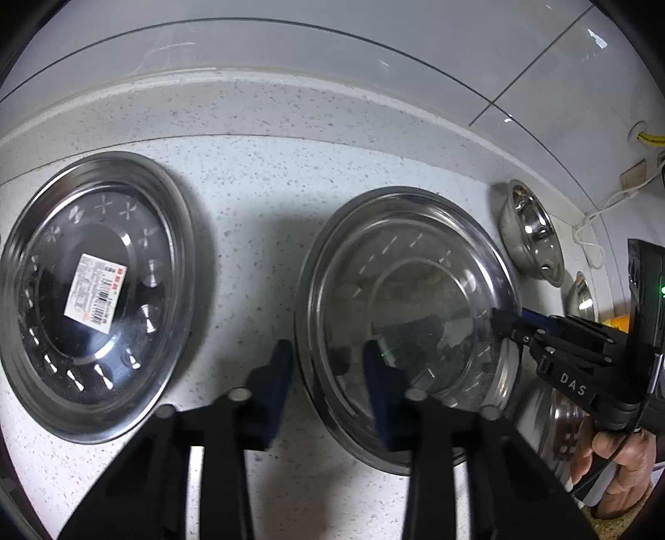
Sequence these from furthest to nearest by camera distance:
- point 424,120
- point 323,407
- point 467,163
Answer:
point 467,163, point 424,120, point 323,407

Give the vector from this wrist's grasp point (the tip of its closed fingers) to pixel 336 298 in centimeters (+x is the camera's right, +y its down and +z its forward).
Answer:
(0.4, -2.5, 0.4)

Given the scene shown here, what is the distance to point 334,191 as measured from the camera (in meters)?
0.16

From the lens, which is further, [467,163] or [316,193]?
[467,163]

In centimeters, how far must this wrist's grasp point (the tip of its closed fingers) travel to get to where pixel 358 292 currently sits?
3.4

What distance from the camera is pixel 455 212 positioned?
0.537 feet

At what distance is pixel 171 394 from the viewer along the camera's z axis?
95 mm

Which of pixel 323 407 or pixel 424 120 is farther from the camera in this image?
pixel 424 120

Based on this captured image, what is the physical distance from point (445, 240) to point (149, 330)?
189 mm

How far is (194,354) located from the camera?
105 millimetres

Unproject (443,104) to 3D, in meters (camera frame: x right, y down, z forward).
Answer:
(0.085, -0.131, 0.143)

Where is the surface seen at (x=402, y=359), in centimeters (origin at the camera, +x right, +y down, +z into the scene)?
(4.2, 4.5, 13.8)

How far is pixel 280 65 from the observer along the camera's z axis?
0.10m

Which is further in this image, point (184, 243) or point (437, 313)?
point (437, 313)

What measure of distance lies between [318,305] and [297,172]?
3.42 inches

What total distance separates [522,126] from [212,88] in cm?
25.3

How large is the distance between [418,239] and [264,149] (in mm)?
117

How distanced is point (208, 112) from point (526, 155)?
302 millimetres

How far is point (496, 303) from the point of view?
0.557 feet

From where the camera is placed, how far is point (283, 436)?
0.349ft

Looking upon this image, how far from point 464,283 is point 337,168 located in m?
0.12

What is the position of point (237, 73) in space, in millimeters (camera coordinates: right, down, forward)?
(-51, -116, 101)

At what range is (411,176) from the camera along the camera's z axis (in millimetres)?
186

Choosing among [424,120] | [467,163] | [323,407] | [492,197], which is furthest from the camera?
[492,197]

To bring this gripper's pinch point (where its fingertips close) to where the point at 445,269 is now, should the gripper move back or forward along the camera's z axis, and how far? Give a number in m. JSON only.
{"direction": "forward", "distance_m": 0.034}

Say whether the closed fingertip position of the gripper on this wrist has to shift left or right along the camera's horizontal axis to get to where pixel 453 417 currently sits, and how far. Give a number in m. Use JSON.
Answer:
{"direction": "right", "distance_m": 0.039}

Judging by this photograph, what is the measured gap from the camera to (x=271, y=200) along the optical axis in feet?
0.46
